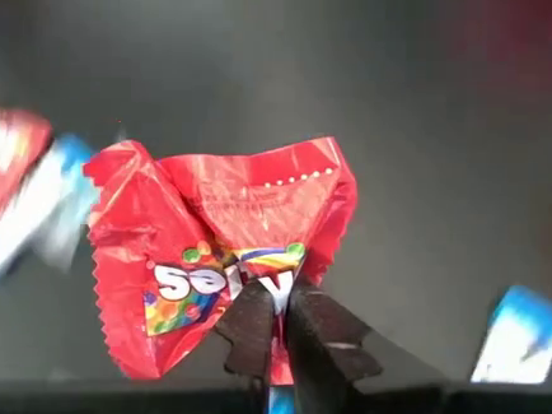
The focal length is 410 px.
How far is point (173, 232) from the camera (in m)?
0.110
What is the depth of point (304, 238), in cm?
9.9
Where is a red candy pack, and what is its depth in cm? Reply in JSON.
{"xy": [210, 223], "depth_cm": 10.5}
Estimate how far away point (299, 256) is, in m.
0.098
